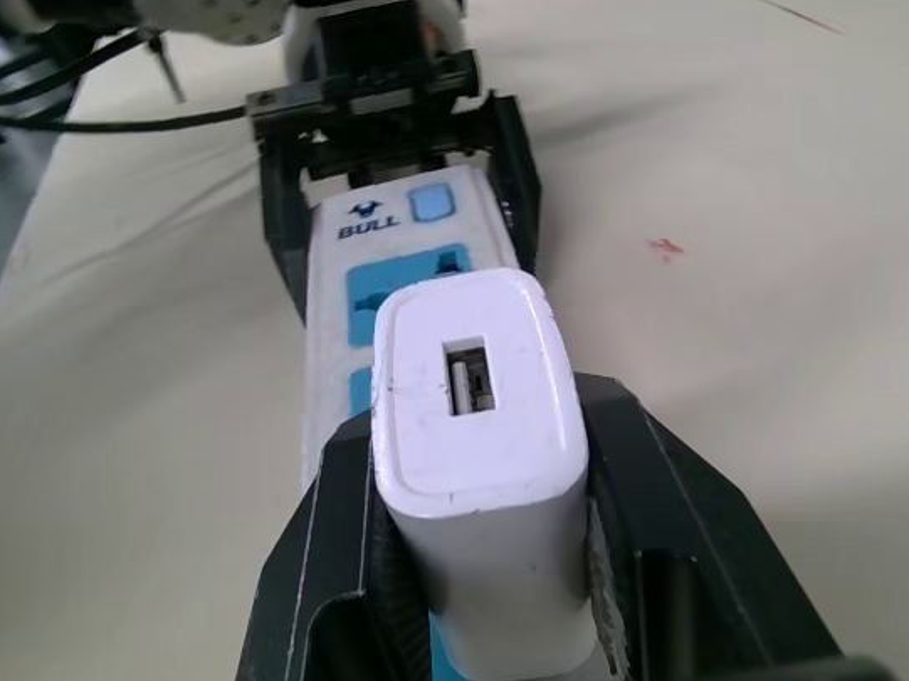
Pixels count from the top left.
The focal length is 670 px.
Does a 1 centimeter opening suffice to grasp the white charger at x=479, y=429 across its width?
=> no
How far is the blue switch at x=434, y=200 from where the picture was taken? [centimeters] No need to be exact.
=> 19 centimeters
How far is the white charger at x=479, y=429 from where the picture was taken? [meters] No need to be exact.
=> 0.08 meters
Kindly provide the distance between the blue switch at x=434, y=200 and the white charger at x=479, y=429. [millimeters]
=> 133 millimeters
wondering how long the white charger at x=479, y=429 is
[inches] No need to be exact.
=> 2 inches
